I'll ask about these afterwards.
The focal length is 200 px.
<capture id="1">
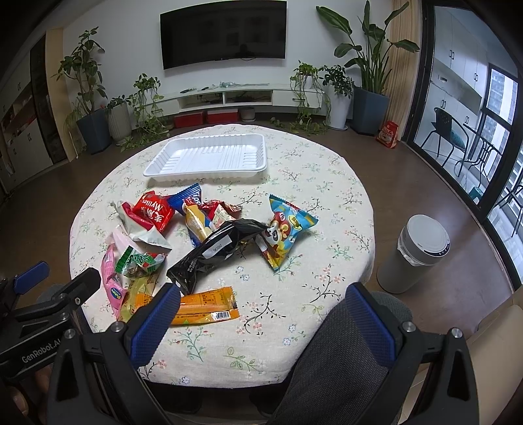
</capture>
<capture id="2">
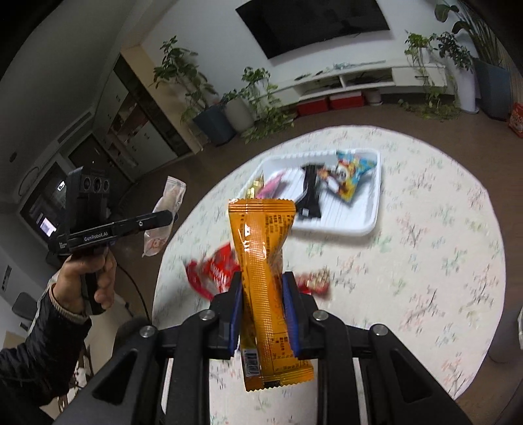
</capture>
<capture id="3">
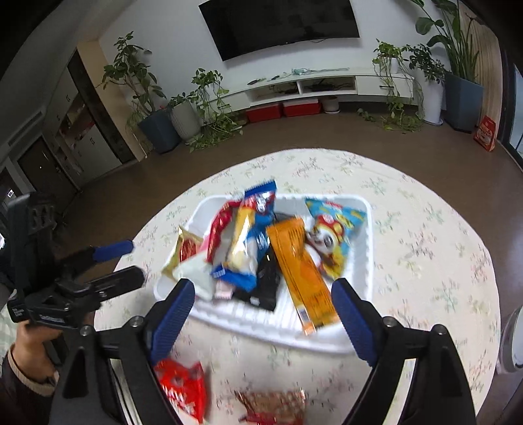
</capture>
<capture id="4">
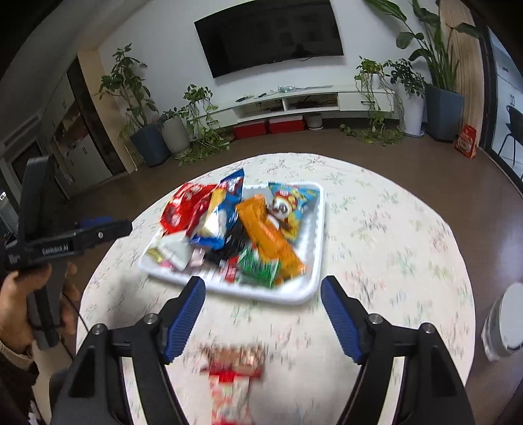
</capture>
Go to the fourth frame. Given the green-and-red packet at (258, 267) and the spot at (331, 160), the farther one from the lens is the spot at (331, 160).
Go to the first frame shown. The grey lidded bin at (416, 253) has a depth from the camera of 47.0 cm.
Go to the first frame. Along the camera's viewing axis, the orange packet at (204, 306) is 19.4 cm out.
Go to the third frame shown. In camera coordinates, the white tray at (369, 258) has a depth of 17.6 cm.
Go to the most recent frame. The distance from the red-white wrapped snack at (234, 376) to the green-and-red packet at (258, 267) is 11.3 cm.
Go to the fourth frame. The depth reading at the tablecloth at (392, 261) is 19.7 cm.
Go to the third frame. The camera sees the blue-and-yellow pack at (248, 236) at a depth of 19.8 cm.
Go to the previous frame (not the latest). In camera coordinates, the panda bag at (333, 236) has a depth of 19.0 cm.
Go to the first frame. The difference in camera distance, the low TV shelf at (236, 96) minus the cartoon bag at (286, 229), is 160.0 cm.
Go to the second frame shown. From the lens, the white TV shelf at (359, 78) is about 136.6 cm away.
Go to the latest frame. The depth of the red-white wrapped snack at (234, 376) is 14.5 cm.
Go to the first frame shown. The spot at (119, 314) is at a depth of 17.4 cm.
